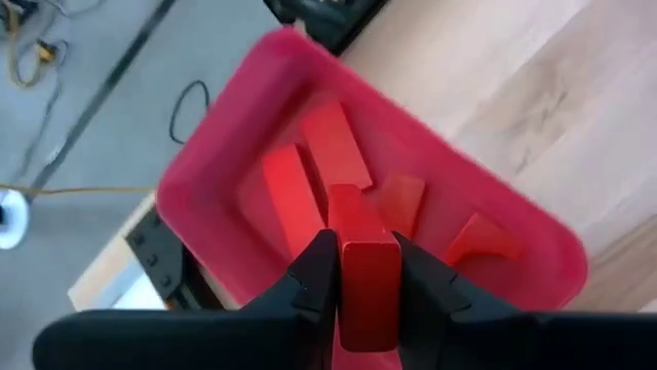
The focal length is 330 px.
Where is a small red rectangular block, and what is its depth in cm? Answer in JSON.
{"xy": [283, 171], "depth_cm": 21.9}
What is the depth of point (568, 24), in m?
0.186
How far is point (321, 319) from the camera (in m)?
0.056
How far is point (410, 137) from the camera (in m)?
0.194
